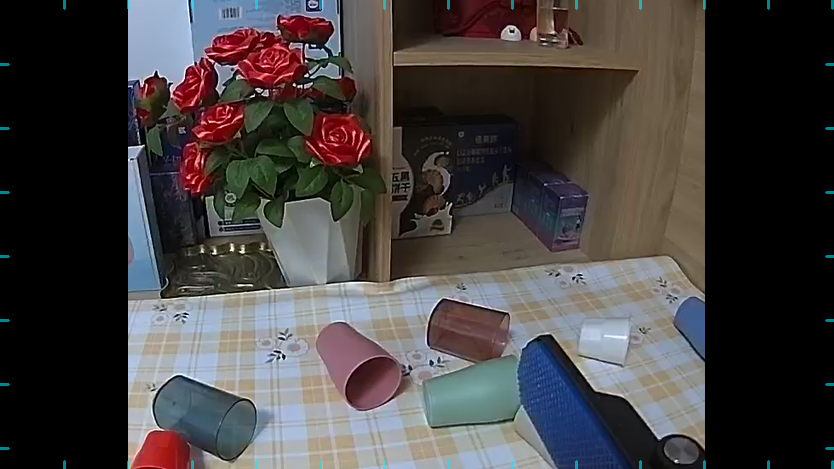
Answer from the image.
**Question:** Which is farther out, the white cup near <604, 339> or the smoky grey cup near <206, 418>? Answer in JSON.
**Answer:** {"result": "white cup"}

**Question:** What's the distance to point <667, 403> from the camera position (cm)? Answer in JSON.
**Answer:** {"result_cm": 59.8}

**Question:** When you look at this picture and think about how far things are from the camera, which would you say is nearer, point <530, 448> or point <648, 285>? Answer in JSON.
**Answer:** {"result": "point <530, 448>"}

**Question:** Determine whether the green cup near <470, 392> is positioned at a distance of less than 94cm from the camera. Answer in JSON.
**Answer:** {"result": true}

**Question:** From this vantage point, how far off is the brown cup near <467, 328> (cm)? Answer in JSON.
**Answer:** {"result_cm": 64.8}

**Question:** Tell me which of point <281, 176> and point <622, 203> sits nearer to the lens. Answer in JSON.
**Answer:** {"result": "point <281, 176>"}

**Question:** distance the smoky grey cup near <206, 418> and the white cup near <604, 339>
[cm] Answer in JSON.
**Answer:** {"result_cm": 48.7}

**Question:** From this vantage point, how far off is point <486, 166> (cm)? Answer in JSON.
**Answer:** {"result_cm": 108.9}

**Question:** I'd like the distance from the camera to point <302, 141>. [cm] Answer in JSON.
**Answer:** {"result_cm": 63.8}

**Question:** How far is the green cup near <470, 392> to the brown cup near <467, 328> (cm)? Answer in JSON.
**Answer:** {"result_cm": 11.5}

